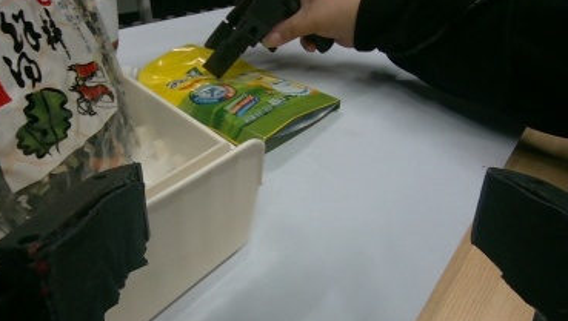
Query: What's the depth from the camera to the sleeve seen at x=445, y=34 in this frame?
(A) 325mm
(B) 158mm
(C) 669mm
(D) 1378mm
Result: A
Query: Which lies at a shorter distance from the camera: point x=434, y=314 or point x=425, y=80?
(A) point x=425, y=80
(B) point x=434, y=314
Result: B
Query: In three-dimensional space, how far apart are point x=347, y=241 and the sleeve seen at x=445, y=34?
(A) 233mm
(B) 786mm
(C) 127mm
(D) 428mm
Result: A
